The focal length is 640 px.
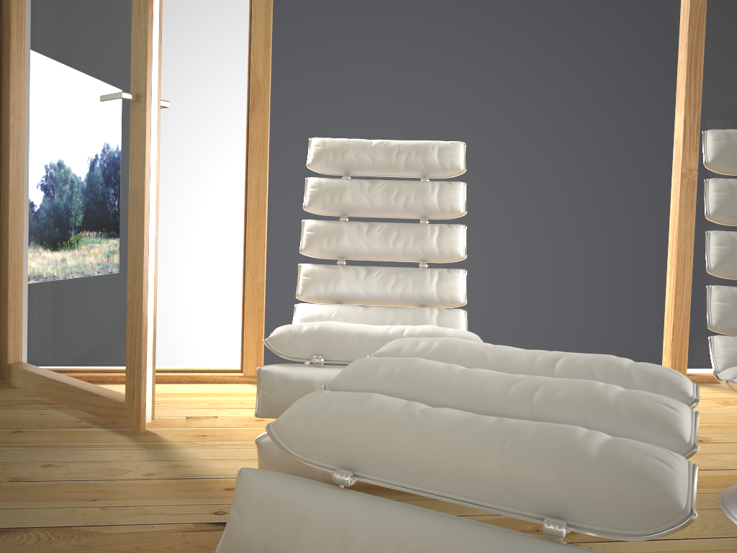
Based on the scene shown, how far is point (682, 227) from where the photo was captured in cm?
283

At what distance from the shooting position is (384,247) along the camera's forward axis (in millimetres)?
2147

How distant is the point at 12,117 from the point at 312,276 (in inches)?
51.6

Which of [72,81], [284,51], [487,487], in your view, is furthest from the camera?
[284,51]

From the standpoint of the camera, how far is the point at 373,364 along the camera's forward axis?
107 cm

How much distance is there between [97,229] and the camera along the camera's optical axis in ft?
6.71

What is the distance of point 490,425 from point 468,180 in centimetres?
197

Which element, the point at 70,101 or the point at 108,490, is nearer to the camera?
the point at 108,490

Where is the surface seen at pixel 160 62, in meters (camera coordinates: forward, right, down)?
(1.91, -0.62, -0.58)

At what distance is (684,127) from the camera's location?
2.81 metres

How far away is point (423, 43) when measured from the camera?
266cm

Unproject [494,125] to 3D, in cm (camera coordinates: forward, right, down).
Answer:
(271, 53, -56)

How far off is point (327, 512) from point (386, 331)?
84cm

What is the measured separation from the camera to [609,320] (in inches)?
111

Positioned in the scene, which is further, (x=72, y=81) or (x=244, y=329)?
(x=244, y=329)

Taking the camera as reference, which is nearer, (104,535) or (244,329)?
(104,535)

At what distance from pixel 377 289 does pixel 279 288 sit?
66cm

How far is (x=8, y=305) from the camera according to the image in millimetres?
2408

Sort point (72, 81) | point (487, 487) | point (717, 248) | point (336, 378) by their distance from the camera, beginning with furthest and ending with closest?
point (72, 81), point (717, 248), point (336, 378), point (487, 487)

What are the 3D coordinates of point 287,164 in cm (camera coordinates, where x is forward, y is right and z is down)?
(260, -33, -38)

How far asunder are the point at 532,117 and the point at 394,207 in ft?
3.02

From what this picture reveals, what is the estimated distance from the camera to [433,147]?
225 centimetres

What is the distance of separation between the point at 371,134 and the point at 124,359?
1.31m
